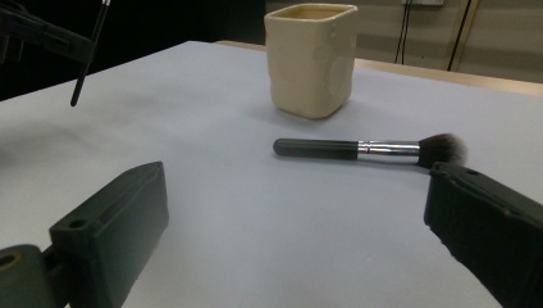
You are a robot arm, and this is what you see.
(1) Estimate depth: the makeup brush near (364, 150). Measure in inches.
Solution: 9.7 inches
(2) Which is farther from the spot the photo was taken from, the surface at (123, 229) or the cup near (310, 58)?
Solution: the cup near (310, 58)
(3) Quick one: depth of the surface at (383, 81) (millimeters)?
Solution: 392 millimeters
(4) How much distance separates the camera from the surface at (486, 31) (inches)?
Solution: 46.1 inches
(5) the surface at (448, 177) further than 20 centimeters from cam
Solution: nope
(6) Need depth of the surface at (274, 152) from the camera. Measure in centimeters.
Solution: 27.1 centimeters
